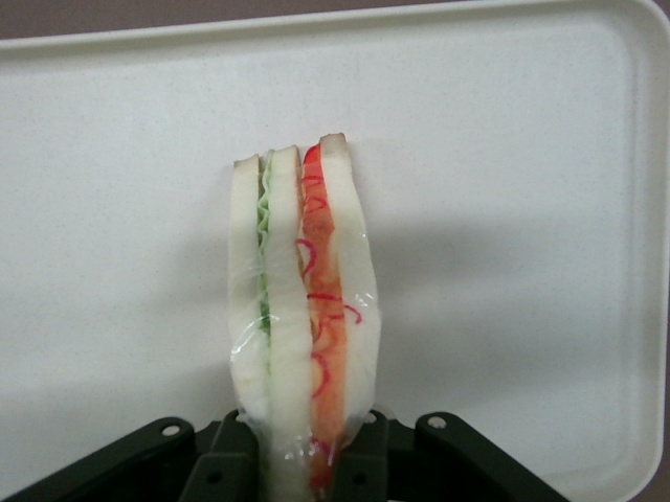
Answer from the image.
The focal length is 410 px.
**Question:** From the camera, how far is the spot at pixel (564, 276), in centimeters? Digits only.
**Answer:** 20.9

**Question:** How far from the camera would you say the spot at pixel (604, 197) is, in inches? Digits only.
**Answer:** 8.0

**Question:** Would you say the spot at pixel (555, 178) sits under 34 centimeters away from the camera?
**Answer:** yes

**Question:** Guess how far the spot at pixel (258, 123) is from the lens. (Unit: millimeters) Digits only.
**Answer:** 183

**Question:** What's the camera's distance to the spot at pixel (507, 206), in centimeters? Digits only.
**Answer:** 20.0

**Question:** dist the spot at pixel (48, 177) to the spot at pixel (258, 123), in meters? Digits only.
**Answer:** 0.095

